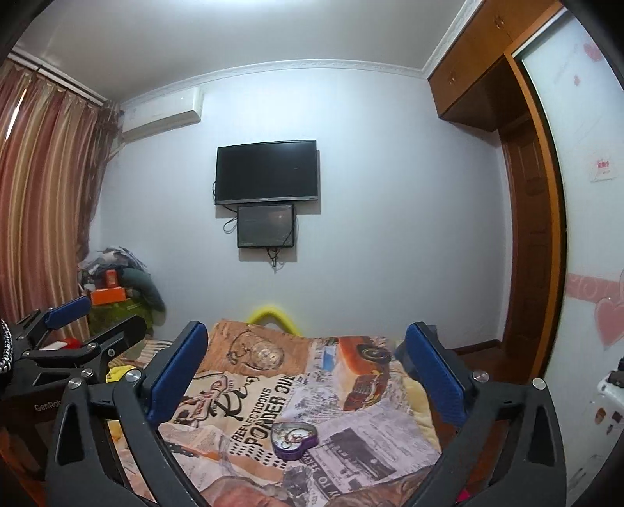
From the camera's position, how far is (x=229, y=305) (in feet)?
5.555

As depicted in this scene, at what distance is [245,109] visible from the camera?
1.610 m

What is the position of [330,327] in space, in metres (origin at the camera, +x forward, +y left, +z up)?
(1.678, -0.192, -0.503)

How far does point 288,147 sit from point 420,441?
1.703m

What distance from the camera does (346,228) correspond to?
5.363 feet

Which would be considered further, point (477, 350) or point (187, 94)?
point (477, 350)

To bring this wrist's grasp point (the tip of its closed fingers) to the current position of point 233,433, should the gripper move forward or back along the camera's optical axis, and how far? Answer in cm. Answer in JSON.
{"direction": "forward", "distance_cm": 27.1}

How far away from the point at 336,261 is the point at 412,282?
595 millimetres

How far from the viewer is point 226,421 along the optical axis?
0.430 metres

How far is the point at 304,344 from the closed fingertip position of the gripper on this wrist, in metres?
0.969

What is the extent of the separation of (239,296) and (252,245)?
1.289 ft

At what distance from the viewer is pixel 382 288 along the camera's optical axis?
1.649 m

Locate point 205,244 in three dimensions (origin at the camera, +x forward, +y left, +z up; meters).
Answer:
(1.676, 0.726, 0.100)

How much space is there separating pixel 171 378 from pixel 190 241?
1795mm

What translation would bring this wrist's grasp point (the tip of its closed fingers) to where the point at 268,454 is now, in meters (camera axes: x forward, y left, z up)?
(0.228, 0.072, -0.354)

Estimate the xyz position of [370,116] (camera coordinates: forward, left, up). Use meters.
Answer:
(1.582, -0.511, 1.092)

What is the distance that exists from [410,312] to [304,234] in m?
0.982

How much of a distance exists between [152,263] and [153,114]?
1299 mm

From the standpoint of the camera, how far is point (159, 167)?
5.436ft

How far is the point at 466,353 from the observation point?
1.659 metres

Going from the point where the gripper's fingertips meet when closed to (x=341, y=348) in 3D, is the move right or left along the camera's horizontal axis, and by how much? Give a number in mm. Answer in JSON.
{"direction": "right", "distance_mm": 152}

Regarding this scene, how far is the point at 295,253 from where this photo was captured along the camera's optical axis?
1657 mm

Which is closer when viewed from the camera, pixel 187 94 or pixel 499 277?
pixel 187 94

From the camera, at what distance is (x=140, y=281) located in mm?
1491
